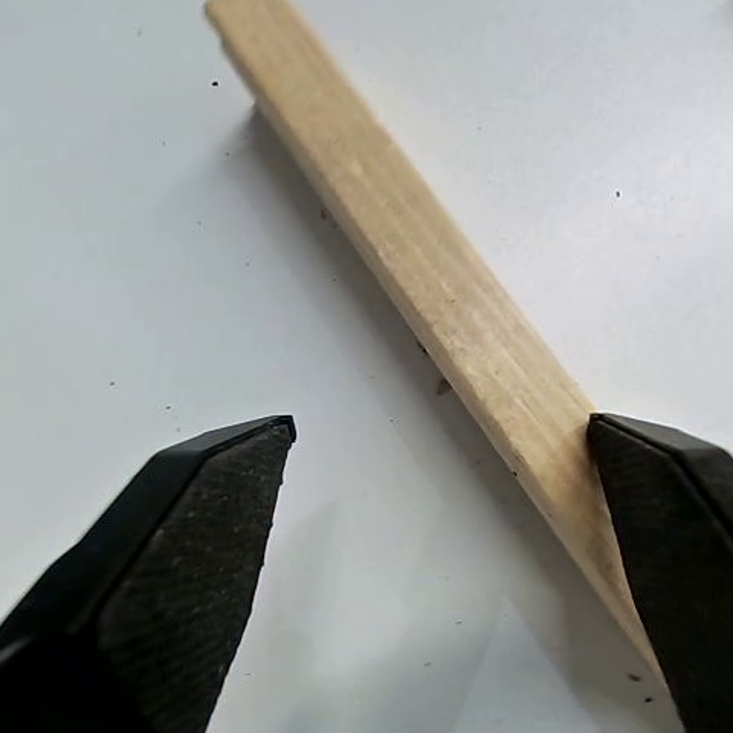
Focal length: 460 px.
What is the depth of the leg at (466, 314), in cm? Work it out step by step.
Actual size ≈ 2.3 cm
Endpoints: (423, 345), (503, 289)
Size in the image = √((503 − 423)² + (345 − 289)²) = 98 px
Depth = focal length × actual size / size in the image = 460 × 2.3 / 98 = 10.8 cm
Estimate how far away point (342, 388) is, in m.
0.13
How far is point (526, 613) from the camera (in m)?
0.11
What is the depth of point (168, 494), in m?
0.06
